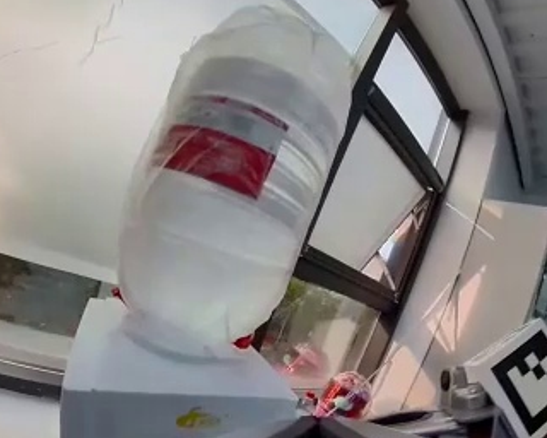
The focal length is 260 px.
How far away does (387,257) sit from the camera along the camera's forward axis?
1.55 metres

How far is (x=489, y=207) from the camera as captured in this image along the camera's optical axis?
121.2cm

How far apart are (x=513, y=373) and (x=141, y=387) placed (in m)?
0.32

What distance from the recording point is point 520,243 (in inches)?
38.50

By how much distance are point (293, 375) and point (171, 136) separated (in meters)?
1.37

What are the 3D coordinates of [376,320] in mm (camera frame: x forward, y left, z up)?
(1426, -643, -616)

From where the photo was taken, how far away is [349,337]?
5.009 feet

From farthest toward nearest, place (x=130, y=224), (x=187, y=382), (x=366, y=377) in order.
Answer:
1. (x=366, y=377)
2. (x=130, y=224)
3. (x=187, y=382)

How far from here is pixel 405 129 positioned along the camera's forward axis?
4.114ft

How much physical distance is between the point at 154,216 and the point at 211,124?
4.63 inches

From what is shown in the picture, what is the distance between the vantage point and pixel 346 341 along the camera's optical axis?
1.53m

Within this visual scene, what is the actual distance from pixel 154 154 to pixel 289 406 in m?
0.37

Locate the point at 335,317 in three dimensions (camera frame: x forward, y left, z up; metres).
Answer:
(1.527, -0.395, -0.620)

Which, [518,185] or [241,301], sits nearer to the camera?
[241,301]

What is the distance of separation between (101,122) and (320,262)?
882 millimetres

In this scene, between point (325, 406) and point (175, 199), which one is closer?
point (175, 199)

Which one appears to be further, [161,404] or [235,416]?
[235,416]

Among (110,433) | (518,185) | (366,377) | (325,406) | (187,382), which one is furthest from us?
(518,185)

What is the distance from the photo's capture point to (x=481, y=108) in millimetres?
1538

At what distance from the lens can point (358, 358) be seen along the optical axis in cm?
139.8

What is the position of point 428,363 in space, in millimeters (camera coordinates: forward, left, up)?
(1061, -824, -737)

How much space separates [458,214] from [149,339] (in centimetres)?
167.0

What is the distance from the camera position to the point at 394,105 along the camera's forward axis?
1.40 metres
